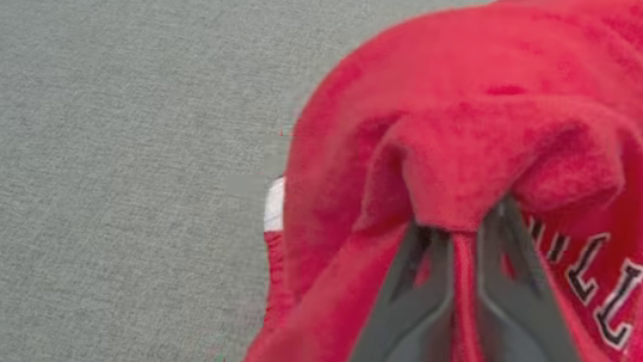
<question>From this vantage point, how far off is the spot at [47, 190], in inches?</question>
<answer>~11 inches</answer>
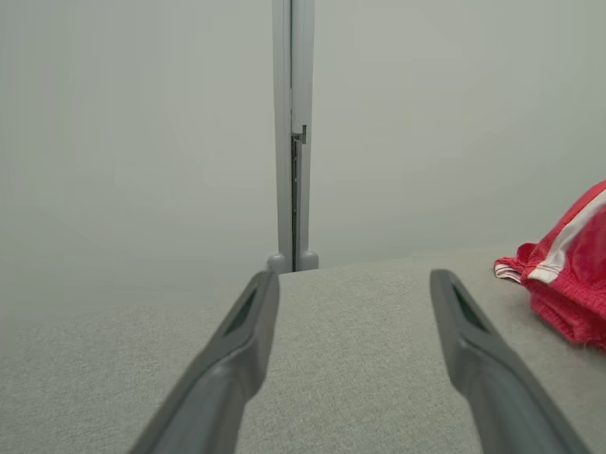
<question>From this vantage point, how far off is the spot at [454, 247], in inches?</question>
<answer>~38 inches</answer>
